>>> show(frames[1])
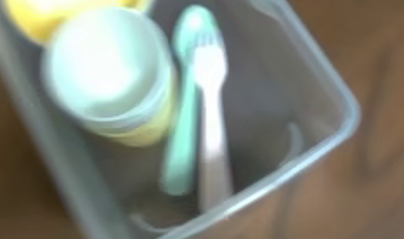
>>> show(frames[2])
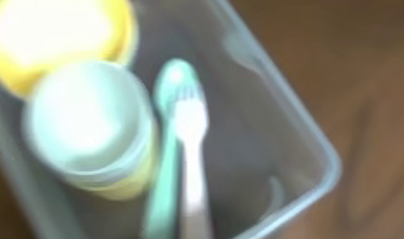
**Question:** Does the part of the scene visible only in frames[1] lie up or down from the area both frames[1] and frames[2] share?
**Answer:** down

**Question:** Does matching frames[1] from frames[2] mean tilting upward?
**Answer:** no

